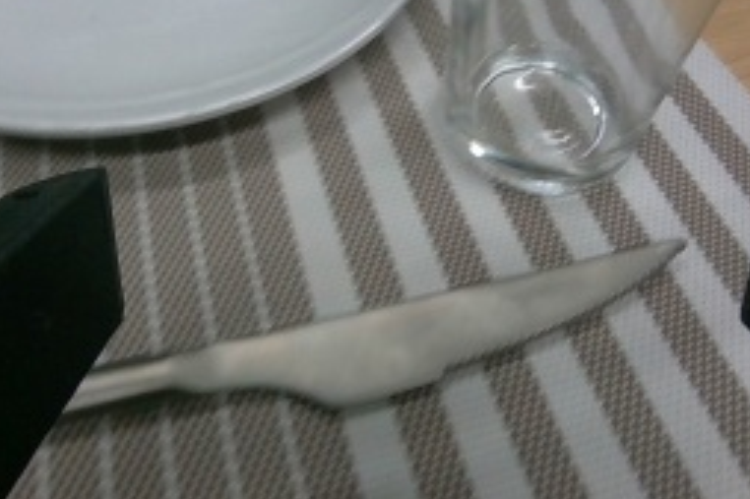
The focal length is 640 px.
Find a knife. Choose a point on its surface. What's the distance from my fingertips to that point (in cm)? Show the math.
Where the fingertips would meet: at (426, 217), depth ≈ 11.4 cm
Knife: at (382, 343), depth ≈ 14.8 cm
Ahead = object depth − fingertip depth = 14.8 − 11.4 = 3.4 cm
Right of the fingertips ≈ -0.7 cm
Down from the fingertips ≈ 3.2 cm
Straight-line distance = √(ahead² + right² + down²) = √(3.4² + (-0.7)² + 3.2²) = 4.7 cm
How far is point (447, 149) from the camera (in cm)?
18.9
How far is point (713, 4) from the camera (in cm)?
13.2
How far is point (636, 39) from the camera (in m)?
0.133
